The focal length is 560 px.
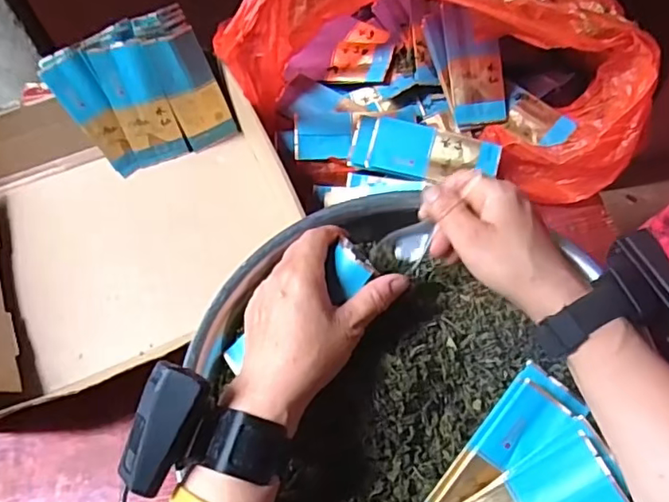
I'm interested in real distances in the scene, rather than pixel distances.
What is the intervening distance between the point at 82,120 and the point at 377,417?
43.9cm

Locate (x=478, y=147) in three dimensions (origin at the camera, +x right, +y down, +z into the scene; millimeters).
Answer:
(145, -104, 555)

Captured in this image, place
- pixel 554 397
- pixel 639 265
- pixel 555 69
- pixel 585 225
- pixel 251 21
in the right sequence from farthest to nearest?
pixel 555 69, pixel 585 225, pixel 251 21, pixel 554 397, pixel 639 265

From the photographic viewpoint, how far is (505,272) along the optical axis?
35.8 centimetres

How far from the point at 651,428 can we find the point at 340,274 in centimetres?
21.8

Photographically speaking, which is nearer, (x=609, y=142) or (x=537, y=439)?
(x=537, y=439)

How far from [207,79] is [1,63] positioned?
37.9 centimetres

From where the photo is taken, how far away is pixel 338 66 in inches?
24.69

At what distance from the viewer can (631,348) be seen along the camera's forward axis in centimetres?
33.1

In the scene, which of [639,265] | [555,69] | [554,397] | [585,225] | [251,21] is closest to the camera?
[639,265]

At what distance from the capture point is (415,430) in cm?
41.0

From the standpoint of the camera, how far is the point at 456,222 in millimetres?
380

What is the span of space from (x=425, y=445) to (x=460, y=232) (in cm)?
16.3

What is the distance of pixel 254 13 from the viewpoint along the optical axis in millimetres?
469

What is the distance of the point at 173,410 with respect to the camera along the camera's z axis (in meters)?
0.327

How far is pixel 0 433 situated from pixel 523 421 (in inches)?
17.28

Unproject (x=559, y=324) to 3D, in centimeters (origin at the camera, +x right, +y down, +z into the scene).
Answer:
(14.4, 4.7, 34.5)

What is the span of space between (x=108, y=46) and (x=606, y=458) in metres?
0.575

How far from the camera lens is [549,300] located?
348mm

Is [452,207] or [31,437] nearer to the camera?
[452,207]

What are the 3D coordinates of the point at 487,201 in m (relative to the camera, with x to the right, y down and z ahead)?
(0.105, -0.034, 0.376)

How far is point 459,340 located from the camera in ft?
1.352

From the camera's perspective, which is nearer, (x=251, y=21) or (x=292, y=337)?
(x=292, y=337)
